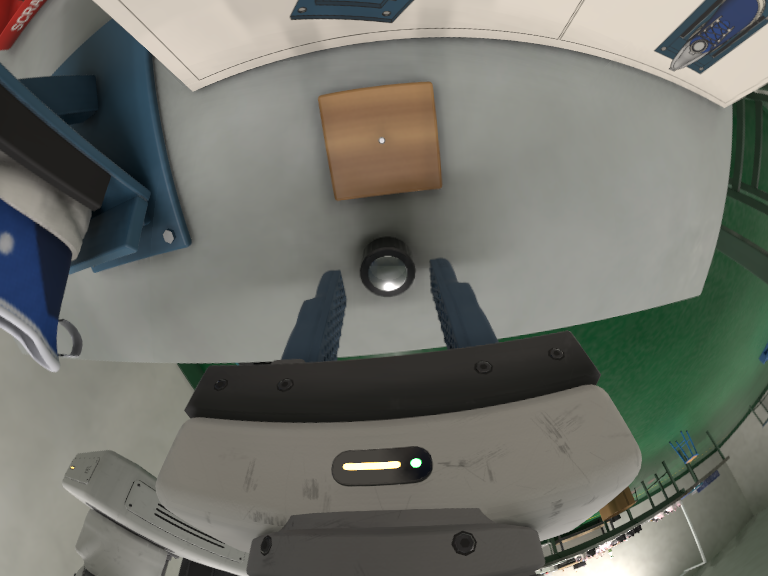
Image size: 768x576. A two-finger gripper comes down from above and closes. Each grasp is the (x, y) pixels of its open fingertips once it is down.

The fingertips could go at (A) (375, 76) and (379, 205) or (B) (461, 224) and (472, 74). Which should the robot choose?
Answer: A

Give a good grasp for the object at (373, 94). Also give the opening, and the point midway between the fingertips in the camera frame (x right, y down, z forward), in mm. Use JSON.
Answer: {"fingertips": [[307, 152], [457, 133]], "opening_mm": 83, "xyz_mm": [-1, -79, 146]}

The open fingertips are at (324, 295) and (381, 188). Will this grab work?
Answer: No

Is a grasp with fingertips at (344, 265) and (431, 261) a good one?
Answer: Yes

